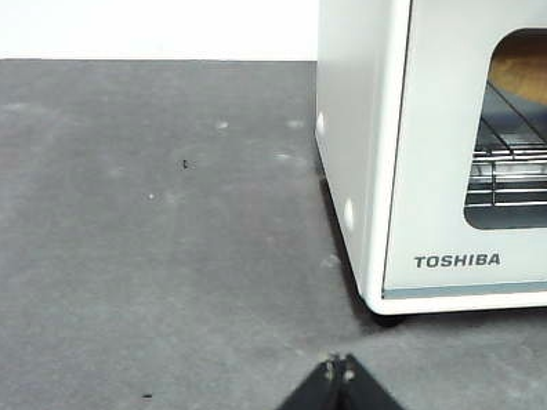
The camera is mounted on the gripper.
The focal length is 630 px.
the spot at pixel (241, 50)/the spot at pixel (90, 236) farther from lens: spot at pixel (241, 50)
camera range gap the spot at pixel (412, 373) over the spot at pixel (376, 29) (cm): 4.6
est. distance the spot at pixel (376, 29) to the spot at pixel (90, 236) (cm): 23.6
Euclidean the spot at pixel (241, 50)–the spot at pixel (261, 49) (cm): 2.3
